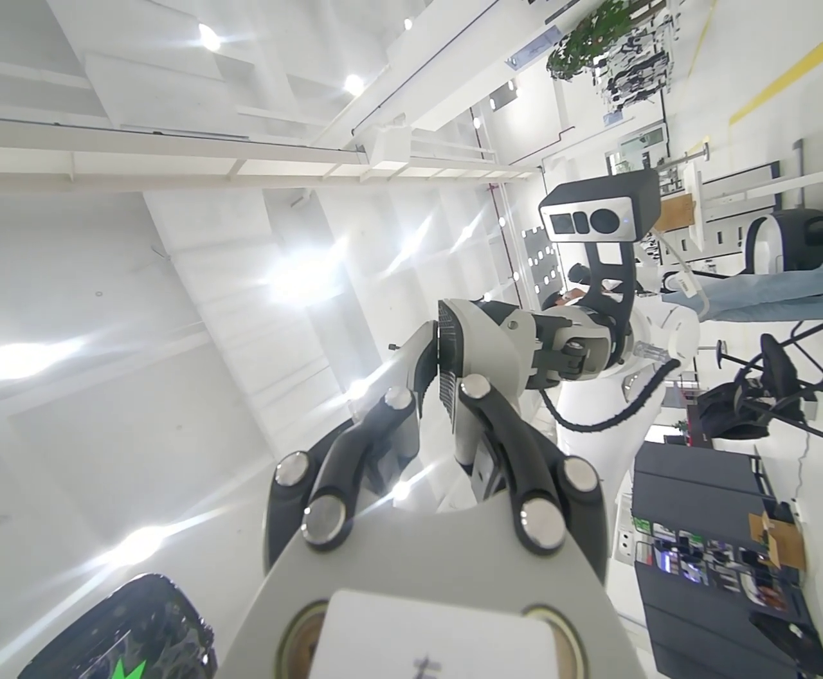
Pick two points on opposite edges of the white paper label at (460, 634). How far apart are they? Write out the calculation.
True span ~ 3.6 cm
Edges: (321, 634), (552, 634)
Span in pixels = 552 - 321 = 231 px
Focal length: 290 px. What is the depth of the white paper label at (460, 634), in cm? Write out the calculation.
Depth = focal length * true span / span in pixels = 290 * 3.6 / 231 = 4.5 cm
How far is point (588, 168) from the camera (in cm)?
629.6
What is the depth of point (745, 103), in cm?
273.1
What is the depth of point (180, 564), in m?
3.663
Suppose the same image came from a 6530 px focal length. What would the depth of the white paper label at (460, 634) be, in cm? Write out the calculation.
Depth = focal length * true span / span in pixels = 6530 * 3.6 / 231 = 101.8 cm
